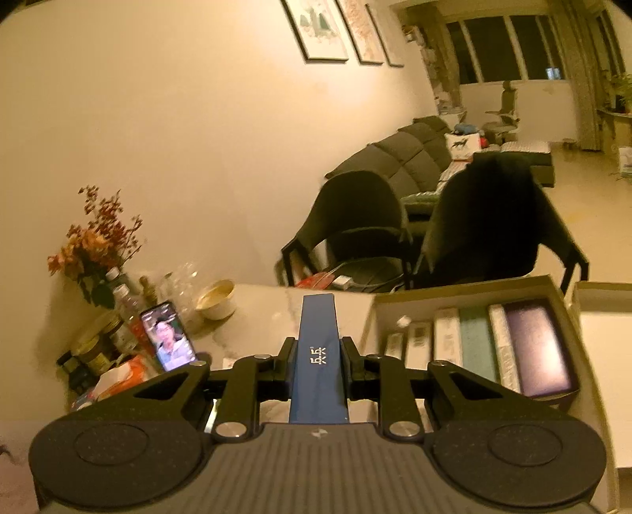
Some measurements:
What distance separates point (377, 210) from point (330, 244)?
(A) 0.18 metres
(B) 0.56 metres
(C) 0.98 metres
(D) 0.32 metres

(D) 0.32 metres

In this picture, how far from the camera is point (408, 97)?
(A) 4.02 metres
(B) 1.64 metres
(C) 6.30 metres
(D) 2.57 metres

(D) 2.57 metres

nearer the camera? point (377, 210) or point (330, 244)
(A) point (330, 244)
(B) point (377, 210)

(B) point (377, 210)

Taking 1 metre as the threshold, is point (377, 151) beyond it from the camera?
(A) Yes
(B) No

(A) Yes

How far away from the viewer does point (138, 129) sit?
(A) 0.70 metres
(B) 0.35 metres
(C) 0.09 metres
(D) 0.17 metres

(A) 0.70 metres

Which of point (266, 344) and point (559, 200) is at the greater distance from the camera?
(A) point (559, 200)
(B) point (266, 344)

(A) point (559, 200)

